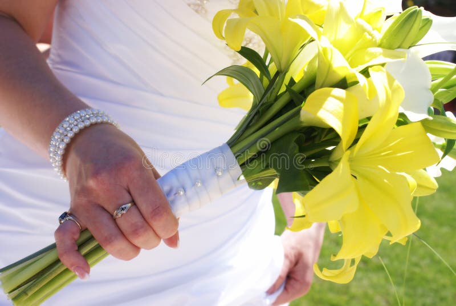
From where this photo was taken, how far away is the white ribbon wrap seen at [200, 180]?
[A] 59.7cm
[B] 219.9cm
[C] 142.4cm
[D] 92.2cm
A
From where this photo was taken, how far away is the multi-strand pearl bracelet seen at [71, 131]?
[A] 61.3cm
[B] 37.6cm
A
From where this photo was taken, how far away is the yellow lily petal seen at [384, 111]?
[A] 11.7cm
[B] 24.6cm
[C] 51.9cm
C
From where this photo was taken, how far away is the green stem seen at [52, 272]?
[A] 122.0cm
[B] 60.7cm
B
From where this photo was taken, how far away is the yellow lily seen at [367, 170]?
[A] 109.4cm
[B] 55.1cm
B
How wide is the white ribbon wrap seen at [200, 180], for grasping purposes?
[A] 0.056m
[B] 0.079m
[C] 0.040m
C
